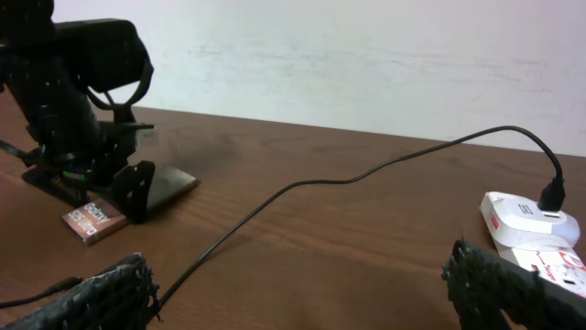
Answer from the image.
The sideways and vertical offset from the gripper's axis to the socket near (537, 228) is 23 cm right and 10 cm down.
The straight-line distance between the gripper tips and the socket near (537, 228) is 30 cm.
